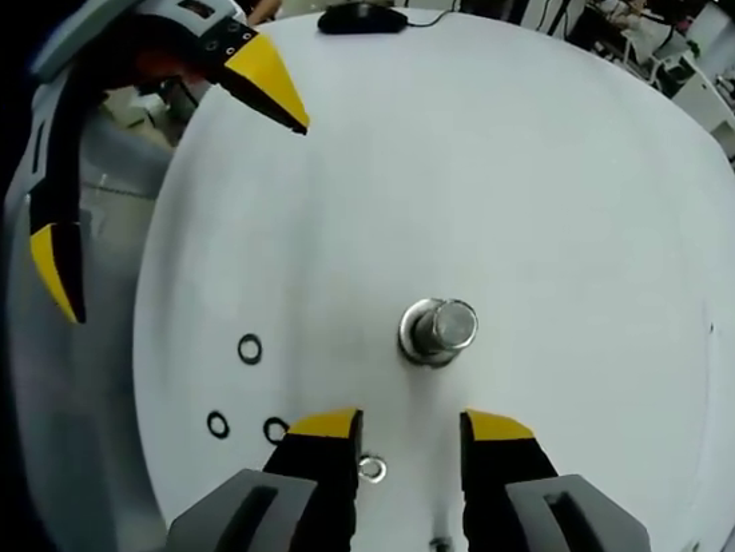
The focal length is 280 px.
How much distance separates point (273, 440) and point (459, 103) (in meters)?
0.293

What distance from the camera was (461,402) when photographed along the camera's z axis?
14.6 cm

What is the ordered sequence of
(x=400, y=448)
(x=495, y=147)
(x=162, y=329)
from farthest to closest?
(x=495, y=147) > (x=162, y=329) > (x=400, y=448)

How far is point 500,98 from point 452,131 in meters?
0.080

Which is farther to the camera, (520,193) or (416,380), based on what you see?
(520,193)

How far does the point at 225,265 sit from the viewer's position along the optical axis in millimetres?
179

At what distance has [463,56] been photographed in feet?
0.758

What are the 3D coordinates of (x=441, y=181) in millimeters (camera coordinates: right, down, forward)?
(50, -67, 185)

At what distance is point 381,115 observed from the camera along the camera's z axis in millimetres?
206

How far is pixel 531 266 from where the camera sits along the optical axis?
0.542 ft

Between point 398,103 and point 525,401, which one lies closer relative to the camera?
point 525,401

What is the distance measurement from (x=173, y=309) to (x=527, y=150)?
0.991 ft

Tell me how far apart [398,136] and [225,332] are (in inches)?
7.28

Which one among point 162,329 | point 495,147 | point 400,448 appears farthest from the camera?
point 495,147

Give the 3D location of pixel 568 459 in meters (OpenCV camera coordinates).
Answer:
(0.134, 0.126, 0.127)

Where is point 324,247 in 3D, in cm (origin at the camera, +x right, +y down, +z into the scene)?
(-2.7, -1.8, 17.6)

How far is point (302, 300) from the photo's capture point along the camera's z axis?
0.168 m

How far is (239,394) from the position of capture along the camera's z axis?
0.508 ft

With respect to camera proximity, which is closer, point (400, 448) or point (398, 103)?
point (400, 448)

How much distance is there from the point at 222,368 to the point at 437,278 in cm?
14.9

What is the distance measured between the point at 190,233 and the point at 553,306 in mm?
268

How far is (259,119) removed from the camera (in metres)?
0.215

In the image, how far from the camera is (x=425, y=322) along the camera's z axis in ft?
0.369
